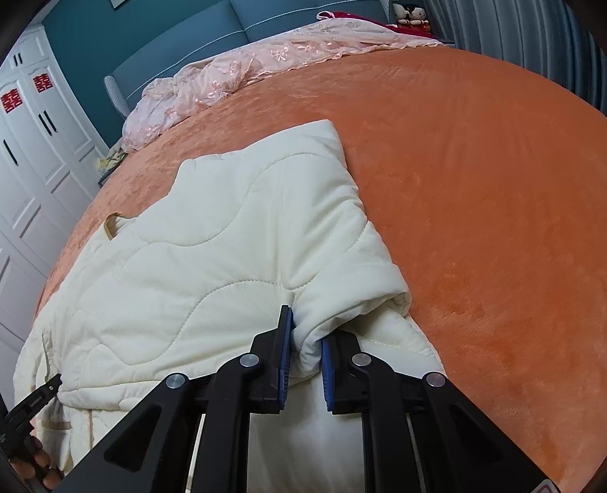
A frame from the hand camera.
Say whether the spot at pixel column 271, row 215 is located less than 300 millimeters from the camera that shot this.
yes

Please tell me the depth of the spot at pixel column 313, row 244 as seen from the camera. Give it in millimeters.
110 millimeters

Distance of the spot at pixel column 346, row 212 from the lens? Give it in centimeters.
11.2 centimeters

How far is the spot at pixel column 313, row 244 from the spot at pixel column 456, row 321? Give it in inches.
3.1 inches

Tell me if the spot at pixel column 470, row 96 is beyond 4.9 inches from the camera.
yes

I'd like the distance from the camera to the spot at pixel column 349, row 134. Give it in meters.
0.246 meters

